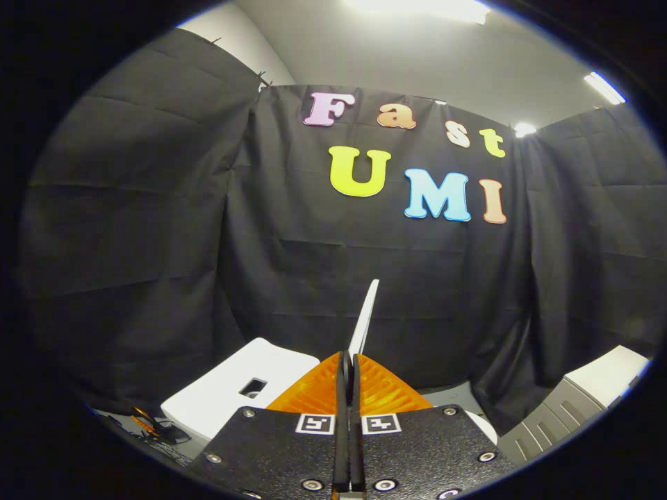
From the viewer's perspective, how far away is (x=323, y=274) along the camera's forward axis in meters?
1.10

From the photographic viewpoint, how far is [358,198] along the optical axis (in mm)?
1127

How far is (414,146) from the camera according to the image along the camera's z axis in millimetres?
1146

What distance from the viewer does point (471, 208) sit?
1088 millimetres

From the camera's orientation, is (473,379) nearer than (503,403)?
No

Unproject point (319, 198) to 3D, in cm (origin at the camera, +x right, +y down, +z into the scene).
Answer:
(-7.5, -29.5, 112.4)

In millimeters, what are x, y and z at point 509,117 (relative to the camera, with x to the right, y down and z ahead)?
(2231, -2078, 1785)

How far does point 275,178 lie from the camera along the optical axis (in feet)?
3.63

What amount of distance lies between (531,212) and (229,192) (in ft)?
5.58

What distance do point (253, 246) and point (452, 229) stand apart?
1.03 metres

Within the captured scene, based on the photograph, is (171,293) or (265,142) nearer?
(171,293)

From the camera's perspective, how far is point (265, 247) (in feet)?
3.63

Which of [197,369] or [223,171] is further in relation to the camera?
[223,171]

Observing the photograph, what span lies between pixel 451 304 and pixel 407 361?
1.448 feet

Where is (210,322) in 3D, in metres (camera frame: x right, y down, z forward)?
(-0.598, 0.387, 0.930)

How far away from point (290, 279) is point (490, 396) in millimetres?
1437

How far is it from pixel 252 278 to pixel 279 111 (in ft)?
3.77

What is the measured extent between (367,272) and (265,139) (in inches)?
39.75

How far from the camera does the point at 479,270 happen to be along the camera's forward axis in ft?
3.49

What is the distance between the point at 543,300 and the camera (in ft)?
2.45

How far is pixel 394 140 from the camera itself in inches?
45.69
